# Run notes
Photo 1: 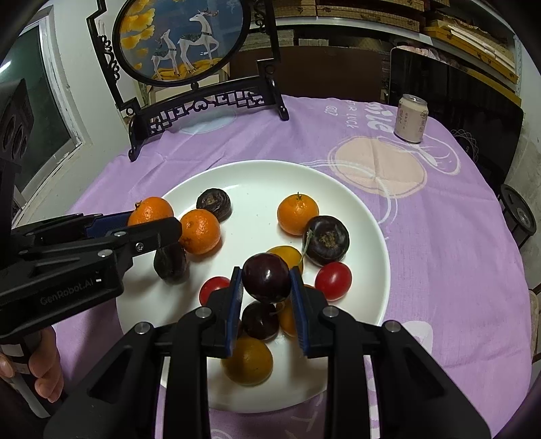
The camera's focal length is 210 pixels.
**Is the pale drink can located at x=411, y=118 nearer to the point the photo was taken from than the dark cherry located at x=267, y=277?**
nope

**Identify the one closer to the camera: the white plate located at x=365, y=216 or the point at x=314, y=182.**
the white plate located at x=365, y=216

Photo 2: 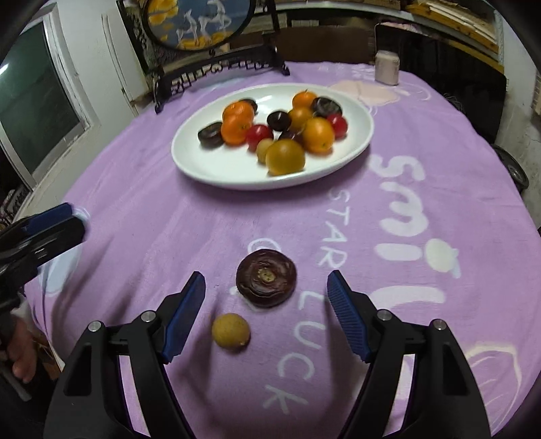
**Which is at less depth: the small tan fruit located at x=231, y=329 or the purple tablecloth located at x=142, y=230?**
the small tan fruit

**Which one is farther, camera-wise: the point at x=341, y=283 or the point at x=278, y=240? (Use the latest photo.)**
the point at x=278, y=240

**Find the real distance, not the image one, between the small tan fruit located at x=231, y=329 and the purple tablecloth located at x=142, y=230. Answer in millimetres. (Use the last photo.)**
155 millimeters

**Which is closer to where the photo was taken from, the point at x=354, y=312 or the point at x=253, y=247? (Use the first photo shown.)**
the point at x=354, y=312

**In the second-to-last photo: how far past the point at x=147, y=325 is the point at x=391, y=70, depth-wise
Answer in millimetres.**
574 millimeters

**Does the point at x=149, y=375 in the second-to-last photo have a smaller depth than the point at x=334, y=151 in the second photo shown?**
yep

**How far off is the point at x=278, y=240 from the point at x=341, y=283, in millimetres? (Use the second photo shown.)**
74 millimeters

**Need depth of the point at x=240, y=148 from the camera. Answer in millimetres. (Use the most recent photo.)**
245 millimeters

